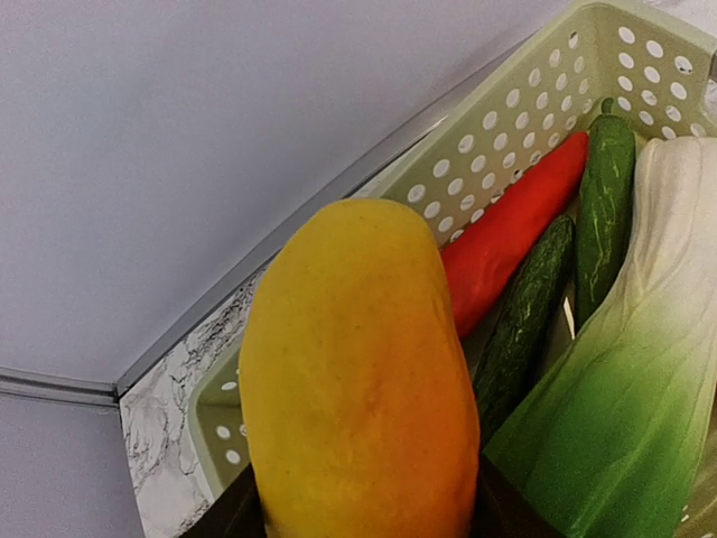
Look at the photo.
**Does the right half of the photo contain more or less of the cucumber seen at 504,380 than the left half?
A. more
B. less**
A

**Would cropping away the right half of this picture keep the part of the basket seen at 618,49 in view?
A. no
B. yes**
A

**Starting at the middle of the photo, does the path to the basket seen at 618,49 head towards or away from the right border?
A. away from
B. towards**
B

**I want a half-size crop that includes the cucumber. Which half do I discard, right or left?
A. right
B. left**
B

